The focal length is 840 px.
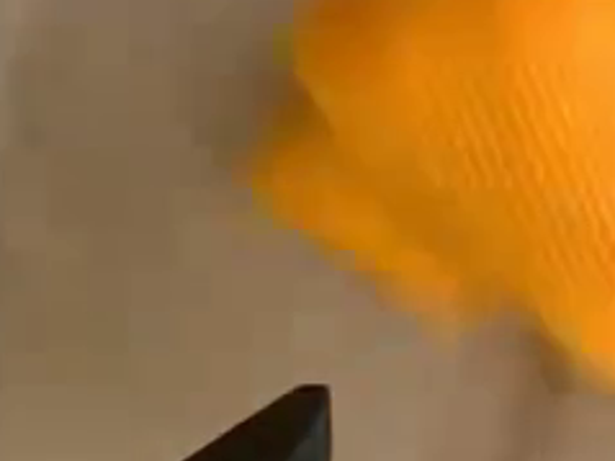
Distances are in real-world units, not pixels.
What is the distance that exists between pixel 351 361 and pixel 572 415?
0.142ft

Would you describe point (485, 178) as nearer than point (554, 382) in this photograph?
Yes

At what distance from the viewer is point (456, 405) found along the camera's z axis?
0.142m

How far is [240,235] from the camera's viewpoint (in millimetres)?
133

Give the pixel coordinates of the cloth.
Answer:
(587, 155)

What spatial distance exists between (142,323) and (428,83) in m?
0.057

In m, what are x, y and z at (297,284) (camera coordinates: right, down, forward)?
(-0.001, 0.009, 0.135)

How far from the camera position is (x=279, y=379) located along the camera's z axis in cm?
13.6

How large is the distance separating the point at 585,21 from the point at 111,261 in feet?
0.257

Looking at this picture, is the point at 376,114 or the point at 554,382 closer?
the point at 376,114

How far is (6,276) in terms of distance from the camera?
129 millimetres

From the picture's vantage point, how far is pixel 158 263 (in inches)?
5.20

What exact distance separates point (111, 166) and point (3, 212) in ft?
0.053

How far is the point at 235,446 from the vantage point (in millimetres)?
87

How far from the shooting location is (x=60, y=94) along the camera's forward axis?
12.7cm

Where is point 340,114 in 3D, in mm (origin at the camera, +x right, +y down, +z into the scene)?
(5, -16, 118)

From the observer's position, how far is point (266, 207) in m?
0.133
